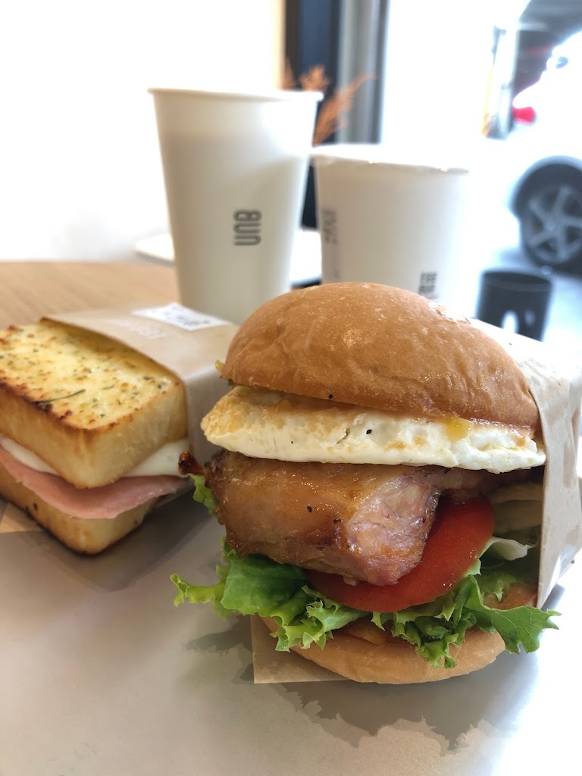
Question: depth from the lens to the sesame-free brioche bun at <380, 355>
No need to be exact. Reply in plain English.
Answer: The z-distance from the camera to the sesame-free brioche bun at <380, 355> is 10 inches.

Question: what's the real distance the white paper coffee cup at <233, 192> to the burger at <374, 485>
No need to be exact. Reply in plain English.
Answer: In the real scene, the white paper coffee cup at <233, 192> and the burger at <374, 485> are separated by 8 inches, point to point.

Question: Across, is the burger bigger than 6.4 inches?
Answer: no

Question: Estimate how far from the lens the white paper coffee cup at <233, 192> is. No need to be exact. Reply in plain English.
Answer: Looking through the camera, the white paper coffee cup at <233, 192> is about 16 inches away.

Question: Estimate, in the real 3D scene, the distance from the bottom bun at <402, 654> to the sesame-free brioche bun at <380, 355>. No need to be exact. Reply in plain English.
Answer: The distance of the bottom bun at <402, 654> from the sesame-free brioche bun at <380, 355> is about 3 inches.

